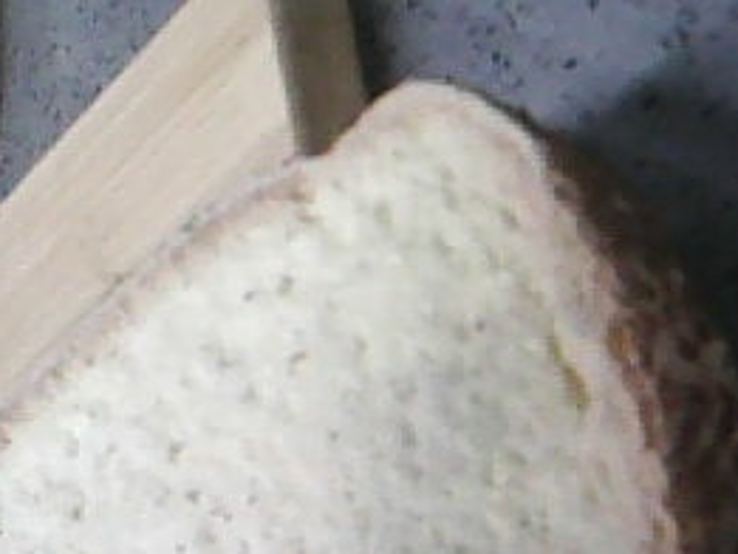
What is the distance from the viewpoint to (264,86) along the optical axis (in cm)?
20.7

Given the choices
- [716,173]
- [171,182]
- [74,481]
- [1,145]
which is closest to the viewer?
[716,173]

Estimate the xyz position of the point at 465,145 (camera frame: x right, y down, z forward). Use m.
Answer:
(0.010, -0.013, 0.143)

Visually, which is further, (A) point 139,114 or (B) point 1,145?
(B) point 1,145

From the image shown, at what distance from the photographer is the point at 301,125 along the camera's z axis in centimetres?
20.0

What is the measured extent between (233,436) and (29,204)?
113 millimetres

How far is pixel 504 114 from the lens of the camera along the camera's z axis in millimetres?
140

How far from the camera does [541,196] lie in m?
0.13

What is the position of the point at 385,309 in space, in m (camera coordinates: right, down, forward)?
(0.002, 0.003, 0.147)

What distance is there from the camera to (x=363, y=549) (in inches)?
5.52

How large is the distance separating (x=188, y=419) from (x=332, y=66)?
0.07 m

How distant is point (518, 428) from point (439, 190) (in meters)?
0.03

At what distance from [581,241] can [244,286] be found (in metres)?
0.05

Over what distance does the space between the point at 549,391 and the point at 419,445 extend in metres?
0.02

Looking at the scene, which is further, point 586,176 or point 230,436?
point 230,436

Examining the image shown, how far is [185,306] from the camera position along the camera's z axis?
175mm

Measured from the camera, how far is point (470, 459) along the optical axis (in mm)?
132

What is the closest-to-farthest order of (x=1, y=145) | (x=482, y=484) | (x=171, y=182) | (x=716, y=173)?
(x=482, y=484) → (x=716, y=173) → (x=171, y=182) → (x=1, y=145)

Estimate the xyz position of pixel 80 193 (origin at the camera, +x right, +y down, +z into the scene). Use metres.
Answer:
(-0.049, -0.014, 0.246)

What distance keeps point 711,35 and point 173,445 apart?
8.1 cm

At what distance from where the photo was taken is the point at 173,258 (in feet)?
0.59

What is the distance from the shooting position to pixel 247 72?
212 mm

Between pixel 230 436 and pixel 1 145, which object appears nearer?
pixel 230 436
